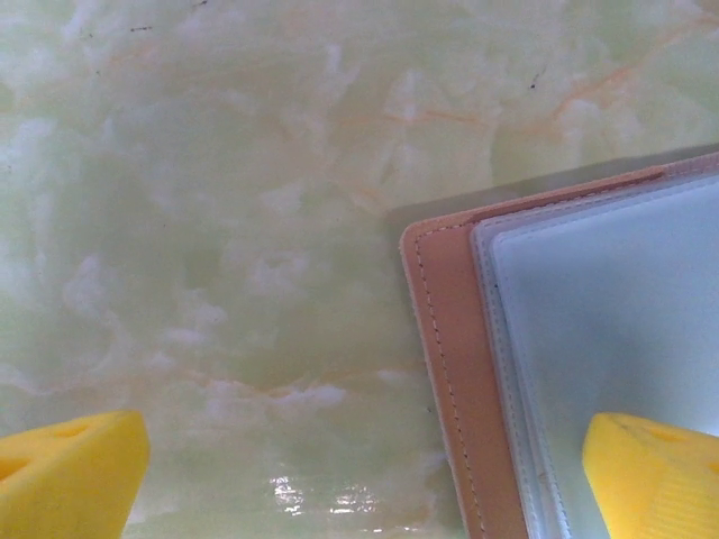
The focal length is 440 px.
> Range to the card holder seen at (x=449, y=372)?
10.4 centimetres
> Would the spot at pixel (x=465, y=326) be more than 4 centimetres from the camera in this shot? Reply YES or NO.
YES
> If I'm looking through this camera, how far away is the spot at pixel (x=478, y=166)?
10.4 centimetres
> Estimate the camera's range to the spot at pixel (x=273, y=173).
10.8 centimetres
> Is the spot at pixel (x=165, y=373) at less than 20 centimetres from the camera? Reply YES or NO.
YES
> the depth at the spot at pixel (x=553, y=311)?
9.8 centimetres
